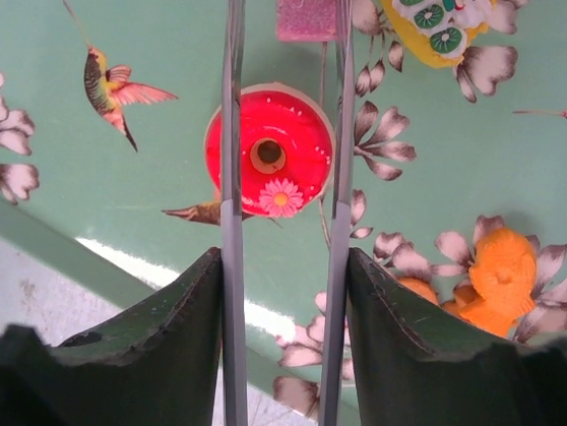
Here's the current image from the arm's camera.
The tray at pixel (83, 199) lies roughly 6.5 inches from the fingertips.
